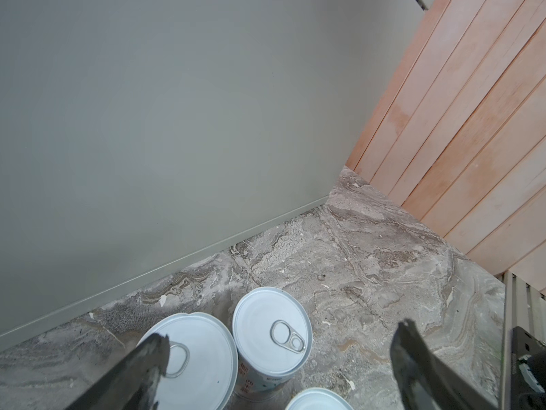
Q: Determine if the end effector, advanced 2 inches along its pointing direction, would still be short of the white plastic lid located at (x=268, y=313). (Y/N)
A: Y
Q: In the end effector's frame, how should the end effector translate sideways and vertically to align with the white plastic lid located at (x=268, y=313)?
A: 0.2 inches left, 3.6 inches down
